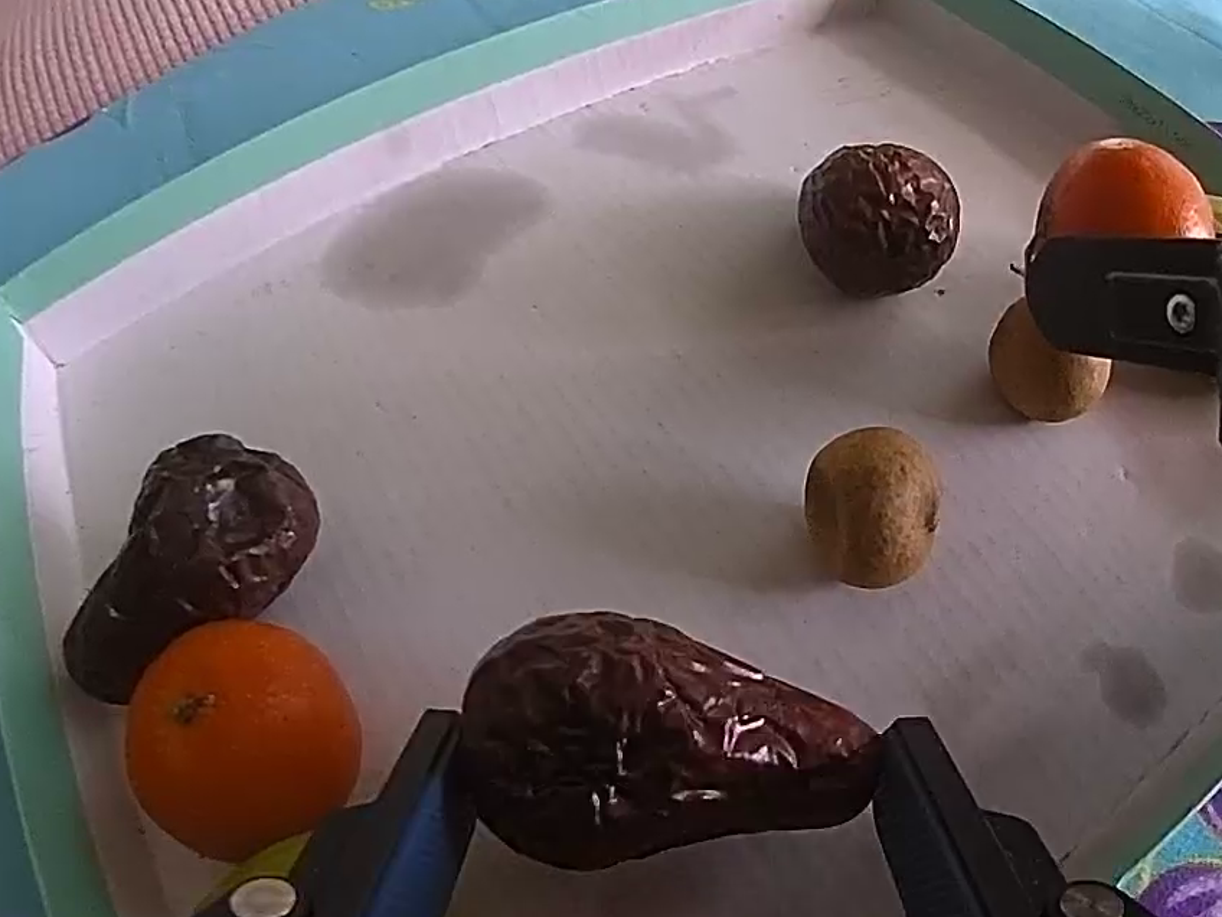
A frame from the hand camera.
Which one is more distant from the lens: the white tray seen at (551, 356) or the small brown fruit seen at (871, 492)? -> The white tray
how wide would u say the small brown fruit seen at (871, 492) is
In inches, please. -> Approximately 0.9 inches
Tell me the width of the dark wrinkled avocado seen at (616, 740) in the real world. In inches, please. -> Approximately 1.2 inches
